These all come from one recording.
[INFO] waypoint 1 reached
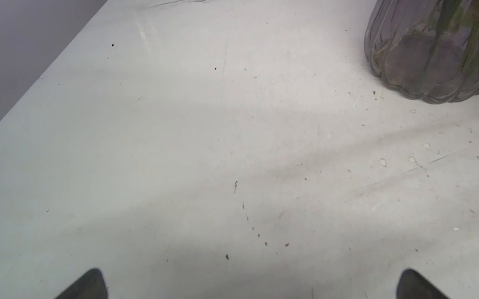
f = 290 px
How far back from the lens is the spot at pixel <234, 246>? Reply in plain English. 17.0 cm or so.
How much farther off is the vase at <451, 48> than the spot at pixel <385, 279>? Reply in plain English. Something like 3.2 cm.
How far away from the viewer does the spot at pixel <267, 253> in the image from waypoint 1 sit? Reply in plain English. The spot at pixel <267, 253> in the image from waypoint 1 sits about 16.5 cm away.
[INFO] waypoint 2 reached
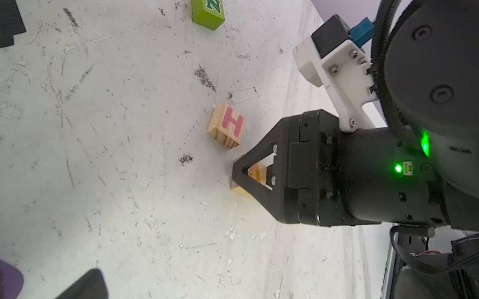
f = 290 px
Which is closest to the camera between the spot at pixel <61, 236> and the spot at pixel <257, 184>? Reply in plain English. The spot at pixel <61, 236>.
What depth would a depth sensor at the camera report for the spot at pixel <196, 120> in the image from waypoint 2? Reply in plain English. Looks like 26.4 cm.
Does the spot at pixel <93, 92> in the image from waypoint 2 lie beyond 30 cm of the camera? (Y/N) N
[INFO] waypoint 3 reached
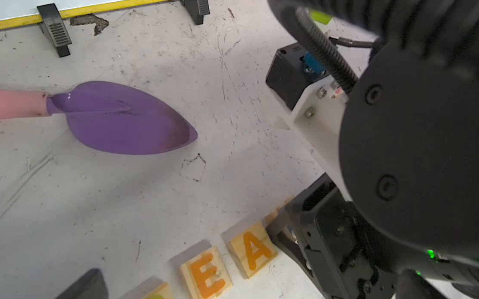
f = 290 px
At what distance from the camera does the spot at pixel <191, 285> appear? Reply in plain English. Depth: 21.3 cm.
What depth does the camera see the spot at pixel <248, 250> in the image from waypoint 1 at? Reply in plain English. Looks like 16.7 cm.
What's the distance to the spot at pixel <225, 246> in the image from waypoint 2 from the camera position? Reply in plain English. 24.7 cm or so.
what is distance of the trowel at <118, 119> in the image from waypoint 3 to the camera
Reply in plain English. That's 22.5 cm.
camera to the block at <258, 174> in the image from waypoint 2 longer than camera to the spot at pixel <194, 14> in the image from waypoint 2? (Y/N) N
